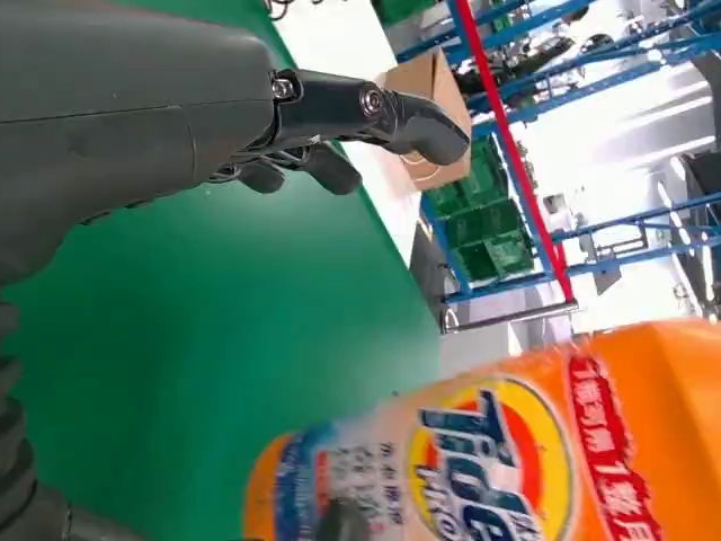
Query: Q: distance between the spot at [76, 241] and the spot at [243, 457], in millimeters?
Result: I get 231 mm.
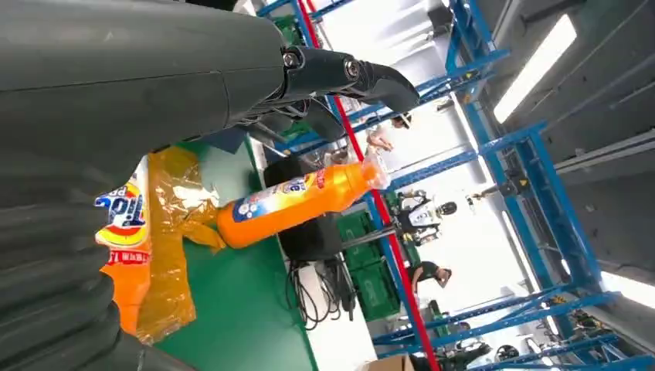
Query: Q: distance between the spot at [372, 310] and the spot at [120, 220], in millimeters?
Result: I get 2201 mm.
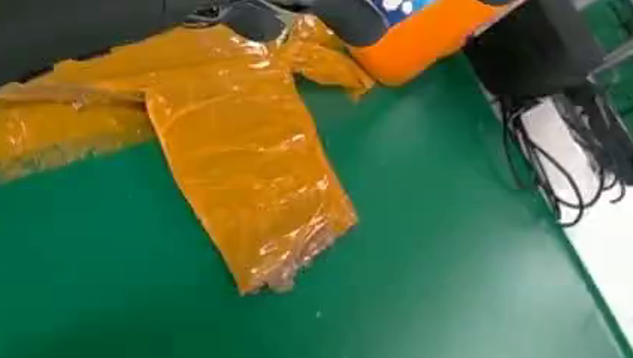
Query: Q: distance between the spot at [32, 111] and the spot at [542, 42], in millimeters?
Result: I get 536 mm.
